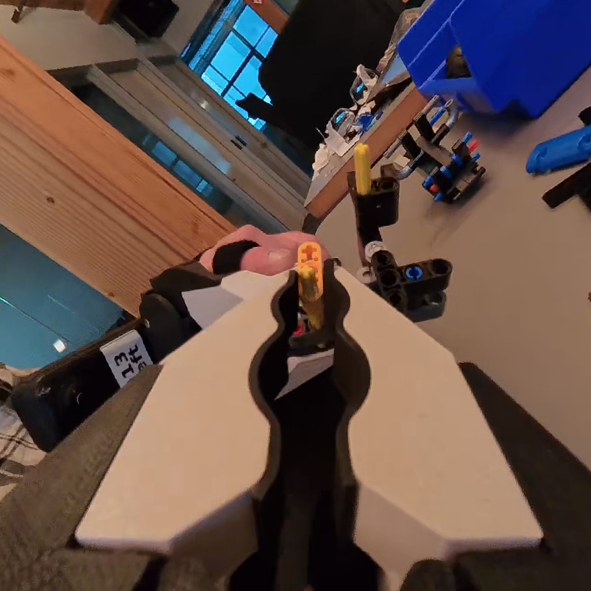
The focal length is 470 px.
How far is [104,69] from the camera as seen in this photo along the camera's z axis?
4.559m

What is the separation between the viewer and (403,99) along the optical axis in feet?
2.258

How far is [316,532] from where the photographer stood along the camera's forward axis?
8.88 inches

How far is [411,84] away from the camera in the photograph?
720 mm

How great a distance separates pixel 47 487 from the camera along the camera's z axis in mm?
70

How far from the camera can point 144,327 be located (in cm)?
30.2

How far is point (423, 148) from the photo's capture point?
0.370 meters
